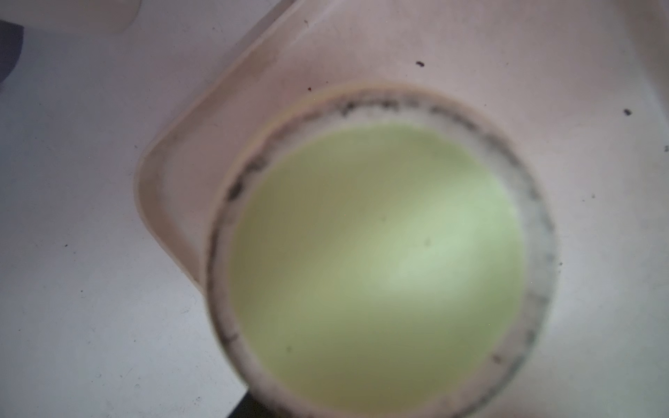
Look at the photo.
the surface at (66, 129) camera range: 14.1 cm
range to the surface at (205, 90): 13.3 cm
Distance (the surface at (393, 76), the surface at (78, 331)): 26.3 cm
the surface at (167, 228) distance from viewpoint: 14.5 cm
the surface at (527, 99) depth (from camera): 12.7 cm
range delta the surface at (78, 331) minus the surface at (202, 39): 3.5 cm
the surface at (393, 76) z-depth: 12.7 cm
